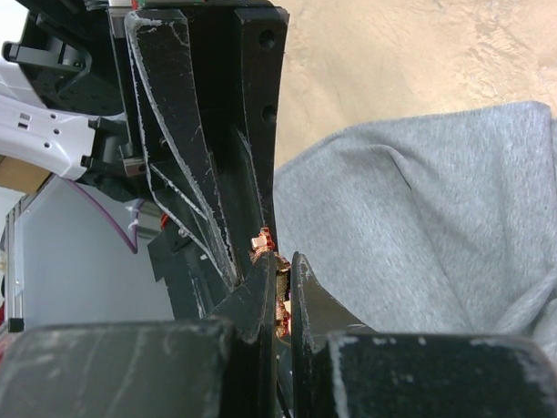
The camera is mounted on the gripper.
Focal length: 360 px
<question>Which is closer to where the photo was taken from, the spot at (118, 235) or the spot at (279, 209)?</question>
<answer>spot at (279, 209)</answer>
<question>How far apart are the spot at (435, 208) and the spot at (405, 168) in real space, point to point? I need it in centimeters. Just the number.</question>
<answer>4.7</answer>
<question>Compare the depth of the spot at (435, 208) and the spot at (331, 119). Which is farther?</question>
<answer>spot at (331, 119)</answer>
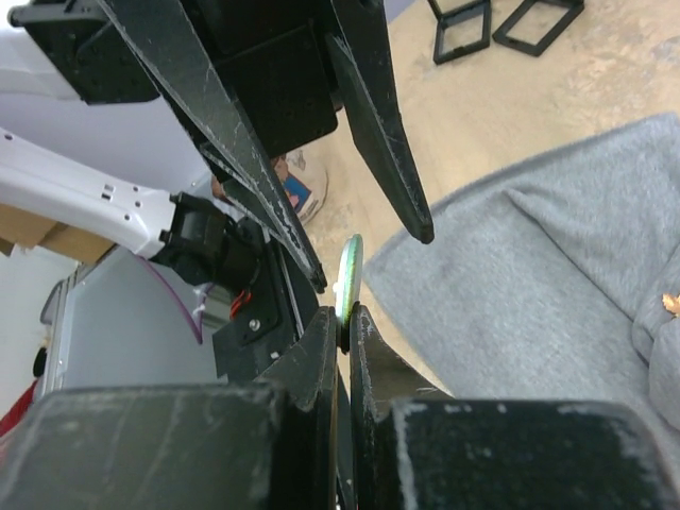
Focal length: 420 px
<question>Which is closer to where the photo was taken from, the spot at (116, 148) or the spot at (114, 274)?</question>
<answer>spot at (116, 148)</answer>
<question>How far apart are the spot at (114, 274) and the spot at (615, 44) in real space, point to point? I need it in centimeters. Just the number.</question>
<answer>86.3</answer>
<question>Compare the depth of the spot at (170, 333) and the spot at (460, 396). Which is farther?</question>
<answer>spot at (170, 333)</answer>
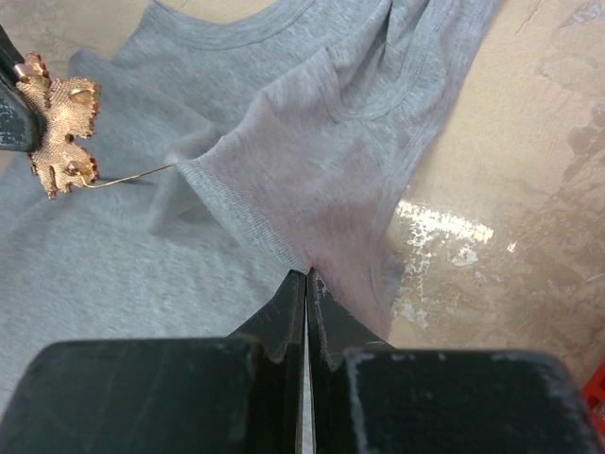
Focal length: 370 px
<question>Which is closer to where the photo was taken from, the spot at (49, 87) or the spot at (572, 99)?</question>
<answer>spot at (49, 87)</answer>
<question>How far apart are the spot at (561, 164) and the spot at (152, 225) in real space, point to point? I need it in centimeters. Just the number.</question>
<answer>29.3</answer>
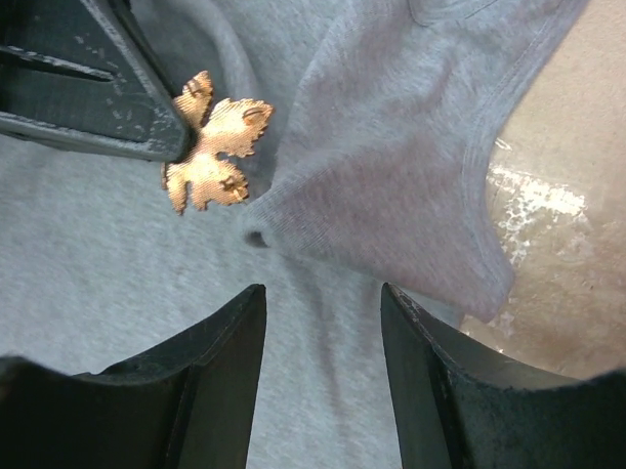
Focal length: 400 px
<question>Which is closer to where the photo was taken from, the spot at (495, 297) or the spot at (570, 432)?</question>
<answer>spot at (570, 432)</answer>
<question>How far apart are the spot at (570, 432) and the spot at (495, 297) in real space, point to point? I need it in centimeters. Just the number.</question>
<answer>17.3</answer>
